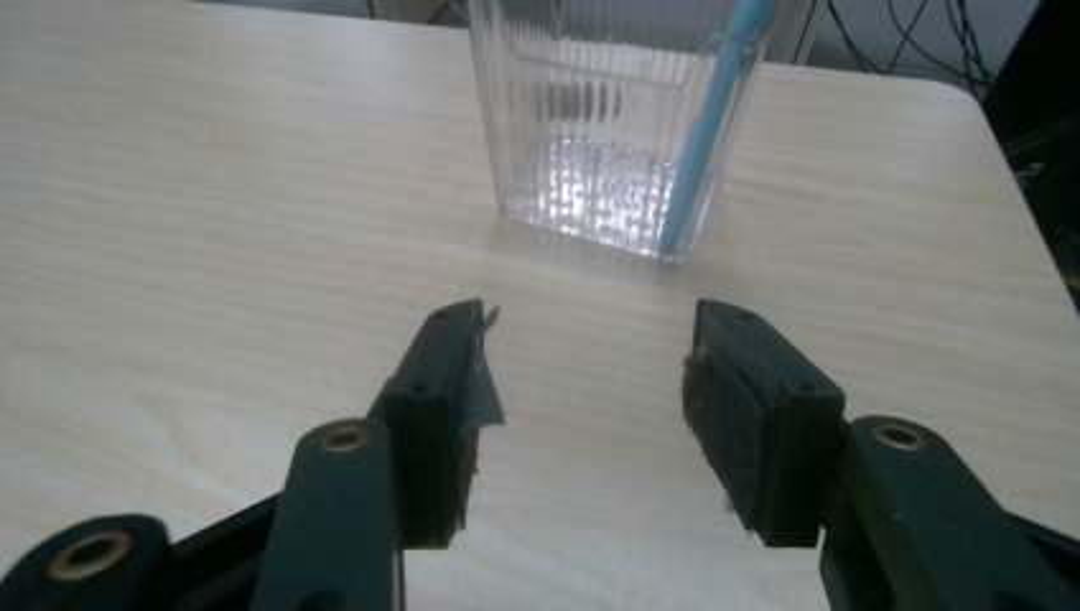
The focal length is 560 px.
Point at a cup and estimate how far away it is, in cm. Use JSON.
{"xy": [612, 77], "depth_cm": 19.5}
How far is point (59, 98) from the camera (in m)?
0.37
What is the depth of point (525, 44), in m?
0.21
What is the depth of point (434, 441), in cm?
7.1
